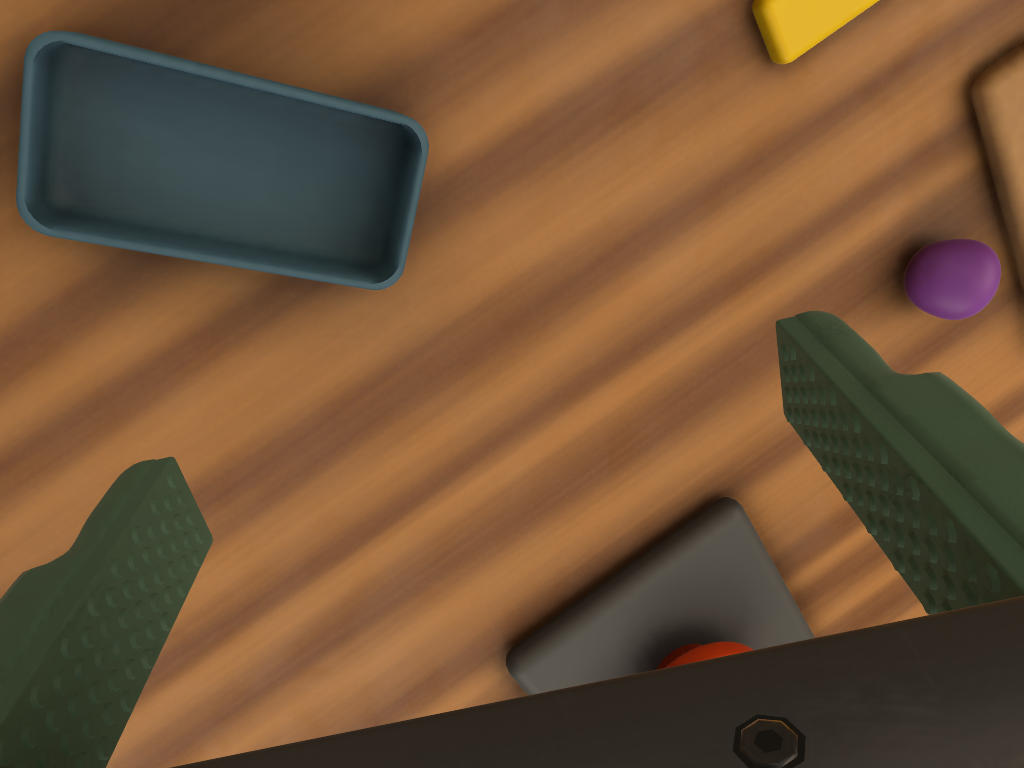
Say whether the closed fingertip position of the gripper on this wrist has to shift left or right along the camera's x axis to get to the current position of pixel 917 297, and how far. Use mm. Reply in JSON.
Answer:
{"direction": "right", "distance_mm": 192}

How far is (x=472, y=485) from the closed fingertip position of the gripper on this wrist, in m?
0.22

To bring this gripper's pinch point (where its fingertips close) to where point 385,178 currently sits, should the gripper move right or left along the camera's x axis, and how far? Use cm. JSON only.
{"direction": "left", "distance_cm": 4.1}

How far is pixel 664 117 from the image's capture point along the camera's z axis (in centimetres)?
32.8

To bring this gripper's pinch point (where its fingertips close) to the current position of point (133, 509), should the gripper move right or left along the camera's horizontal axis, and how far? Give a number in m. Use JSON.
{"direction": "left", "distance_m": 0.057}

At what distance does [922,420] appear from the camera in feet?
0.35

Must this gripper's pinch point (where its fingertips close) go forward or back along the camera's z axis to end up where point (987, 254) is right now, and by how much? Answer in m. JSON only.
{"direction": "forward", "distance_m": 0.211}

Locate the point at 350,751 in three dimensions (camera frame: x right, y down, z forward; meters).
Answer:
(-0.012, 0.028, 0.063)

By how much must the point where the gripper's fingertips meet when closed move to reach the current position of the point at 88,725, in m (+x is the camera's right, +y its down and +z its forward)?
(-0.051, 0.036, -0.042)

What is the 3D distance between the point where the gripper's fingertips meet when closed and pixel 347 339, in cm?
18.3

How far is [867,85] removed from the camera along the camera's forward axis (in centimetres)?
35.0

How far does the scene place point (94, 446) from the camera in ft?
1.01

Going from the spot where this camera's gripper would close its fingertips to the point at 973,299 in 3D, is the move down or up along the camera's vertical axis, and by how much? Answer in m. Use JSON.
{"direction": "up", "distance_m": 0.047}

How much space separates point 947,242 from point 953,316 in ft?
0.11

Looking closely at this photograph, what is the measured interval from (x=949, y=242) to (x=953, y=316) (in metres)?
0.03

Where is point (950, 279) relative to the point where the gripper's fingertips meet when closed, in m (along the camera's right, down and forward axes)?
(0.201, -0.056, 0.213)

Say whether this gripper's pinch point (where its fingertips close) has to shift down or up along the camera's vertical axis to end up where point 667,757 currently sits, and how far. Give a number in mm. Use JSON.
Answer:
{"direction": "down", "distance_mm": 16}

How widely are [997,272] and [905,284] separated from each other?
3.7 cm

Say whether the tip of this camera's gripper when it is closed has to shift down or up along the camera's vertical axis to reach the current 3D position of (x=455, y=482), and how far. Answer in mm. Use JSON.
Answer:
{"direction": "down", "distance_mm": 34}

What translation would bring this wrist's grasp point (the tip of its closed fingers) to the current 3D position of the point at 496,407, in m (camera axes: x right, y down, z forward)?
(-0.001, 0.001, 0.202)
